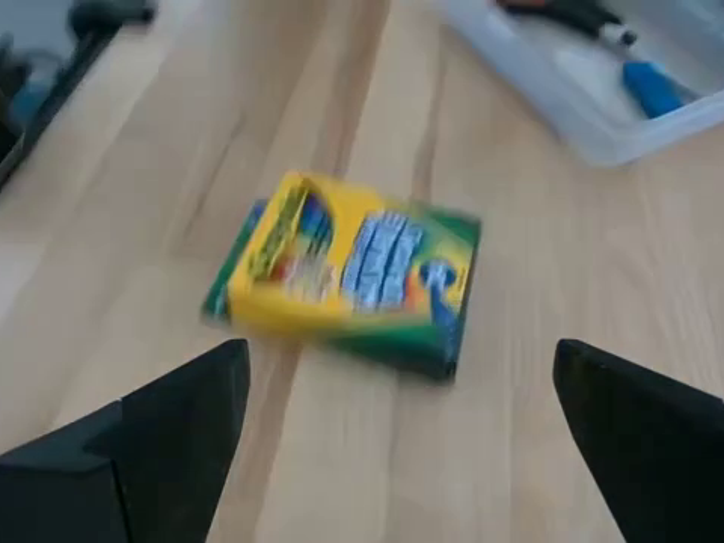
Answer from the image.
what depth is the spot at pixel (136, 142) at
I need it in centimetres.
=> The spot at pixel (136, 142) sits about 28 cm away.
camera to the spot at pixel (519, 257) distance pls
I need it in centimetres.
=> Approximately 25 cm.
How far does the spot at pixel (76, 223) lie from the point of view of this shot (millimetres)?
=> Somewhere near 250 mm.
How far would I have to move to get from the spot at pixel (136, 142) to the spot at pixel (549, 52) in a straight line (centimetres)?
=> It's about 27 cm.
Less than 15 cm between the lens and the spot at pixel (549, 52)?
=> no
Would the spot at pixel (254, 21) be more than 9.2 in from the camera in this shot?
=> yes
